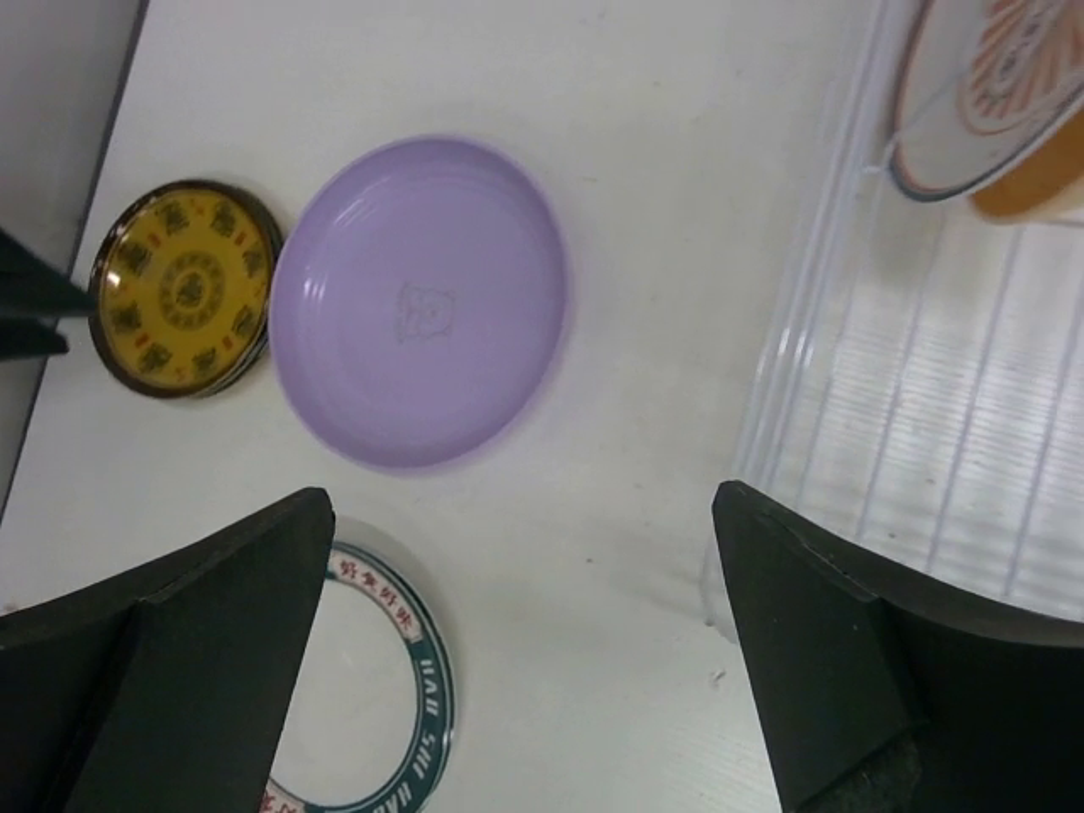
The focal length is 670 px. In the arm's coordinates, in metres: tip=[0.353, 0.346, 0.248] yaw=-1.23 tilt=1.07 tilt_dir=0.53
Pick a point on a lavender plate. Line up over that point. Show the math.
Lavender plate: pixel (419, 287)
Going straight down, the gripper lands at: (674, 511)
Gap right in the image ≈ -0.147 m
Gap up in the image ≈ 0.138 m
Image right, in the arm's axes = (cos(yaw), sin(yaw)) = (cos(-1.23), sin(-1.23)) = (0.334, -0.942)
Image up, in the arm's axes = (-sin(yaw), cos(yaw)) = (0.942, 0.334)
Move = gap right × image right + gap up × image up = -0.147 × (0.334, -0.942) + 0.138 × (0.942, 0.334) = (0.081, 0.185) m
Goal = tip + move = (0.353, 0.346) + (0.081, 0.185) = (0.434, 0.531) m
Length of the move = √(0.081² + 0.185²) = 0.202 m
Lined up before moving (within 0.02 m)? 0.202 ≥ 0.02, so no
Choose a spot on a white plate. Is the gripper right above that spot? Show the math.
White plate: pixel (991, 80)
Going straight down, the gripper lands at: (674, 511)
Gap right in the image ≈ 0.137 m
Gap up in the image ≈ 0.150 m
Image right, in the arm's axes = (cos(yaw), sin(yaw)) = (cos(-1.23), sin(-1.23)) = (0.334, -0.942)
Image up, in the arm's axes = (-sin(yaw), cos(yaw)) = (0.942, 0.334)
Move = gap right × image right + gap up × image up = 0.137 × (0.334, -0.942) + 0.150 × (0.942, 0.334) = (0.187, -0.079) m
Goal = tip + move = (0.353, 0.346) + (0.187, -0.079) = (0.540, 0.267) m
Length of the move = √(0.187² + (-0.079)²) = 0.203 m
Lined up (within 0.02 m)? 0.203 ≥ 0.02, so no
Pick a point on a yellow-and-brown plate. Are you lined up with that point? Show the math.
Yellow-and-brown plate: pixel (187, 261)
Going straight down, the gripper lands at: (674, 511)
Gap right in the image ≈ -0.321 m
Gap up in the image ≈ 0.174 m
Image right, in the arm's axes = (cos(yaw), sin(yaw)) = (cos(-1.23), sin(-1.23)) = (0.334, -0.942)
Image up, in the arm's axes = (-sin(yaw), cos(yaw)) = (0.942, 0.334)
Move = gap right × image right + gap up × image up = -0.321 × (0.334, -0.942) + 0.174 × (0.942, 0.334) = (0.057, 0.360) m
Goal = tip + move = (0.353, 0.346) + (0.057, 0.360) = (0.410, 0.706) m
Length of the move = √(0.057² + 0.360²) = 0.364 m
Lined up (within 0.02 m)? 0.364 ≥ 0.02, so no
